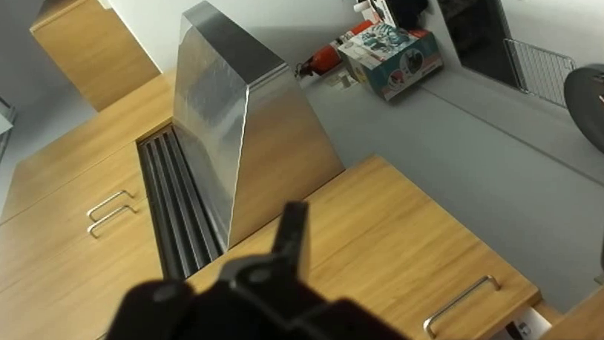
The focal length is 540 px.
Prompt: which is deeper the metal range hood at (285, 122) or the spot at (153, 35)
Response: the spot at (153, 35)

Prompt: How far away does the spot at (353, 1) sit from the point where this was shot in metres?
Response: approx. 2.21 metres

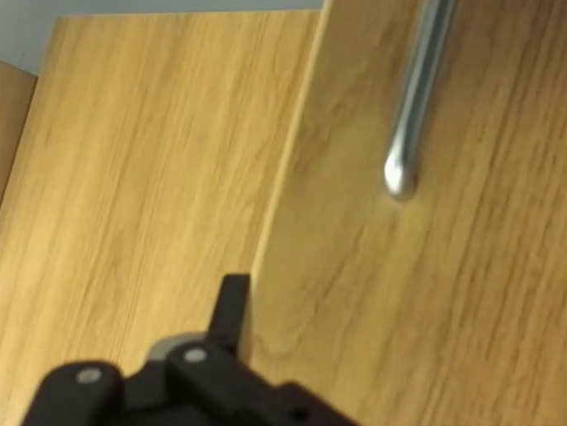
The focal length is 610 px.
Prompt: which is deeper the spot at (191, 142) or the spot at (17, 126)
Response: the spot at (17, 126)

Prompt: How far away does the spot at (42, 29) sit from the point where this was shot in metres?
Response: approx. 1.39 metres

